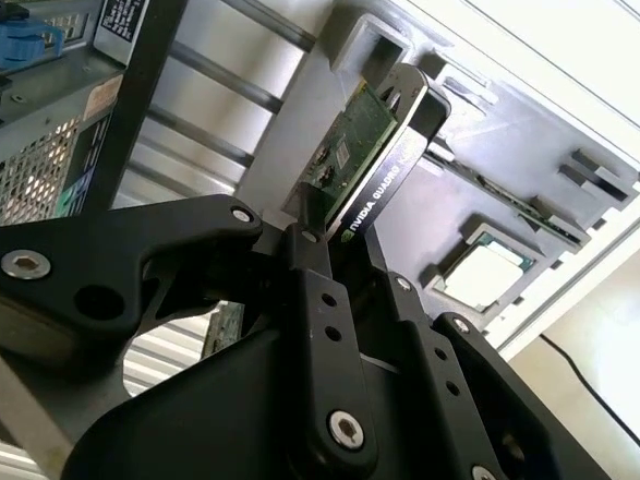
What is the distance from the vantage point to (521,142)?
257 millimetres

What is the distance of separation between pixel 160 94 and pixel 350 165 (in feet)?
0.537

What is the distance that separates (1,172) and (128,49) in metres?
0.102

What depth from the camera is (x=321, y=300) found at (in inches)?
3.51

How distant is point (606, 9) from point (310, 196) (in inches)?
8.14

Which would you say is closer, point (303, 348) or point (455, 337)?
point (303, 348)

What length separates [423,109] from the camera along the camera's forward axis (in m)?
0.118

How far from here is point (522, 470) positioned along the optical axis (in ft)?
0.278

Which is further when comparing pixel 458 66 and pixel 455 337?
pixel 458 66

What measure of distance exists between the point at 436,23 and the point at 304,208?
0.513 feet

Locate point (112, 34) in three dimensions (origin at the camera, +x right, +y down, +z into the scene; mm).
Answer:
(-103, -102, 210)

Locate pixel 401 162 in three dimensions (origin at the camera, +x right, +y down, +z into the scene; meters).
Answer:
(0.023, -0.022, 0.124)

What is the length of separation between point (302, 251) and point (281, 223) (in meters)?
0.022

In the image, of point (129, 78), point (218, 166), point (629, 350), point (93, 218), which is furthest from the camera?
point (629, 350)

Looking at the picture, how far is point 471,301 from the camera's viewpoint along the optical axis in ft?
0.992

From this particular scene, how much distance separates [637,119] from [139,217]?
0.291 meters

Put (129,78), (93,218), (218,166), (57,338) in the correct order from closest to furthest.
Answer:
(57,338), (93,218), (129,78), (218,166)

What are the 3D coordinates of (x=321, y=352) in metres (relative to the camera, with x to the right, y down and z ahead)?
(0.000, 0.019, 0.074)

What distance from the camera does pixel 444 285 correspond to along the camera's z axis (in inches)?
11.70

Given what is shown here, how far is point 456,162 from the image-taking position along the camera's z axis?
260mm

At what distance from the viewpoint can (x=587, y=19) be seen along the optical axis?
22.8cm

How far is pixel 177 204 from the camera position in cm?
9.8
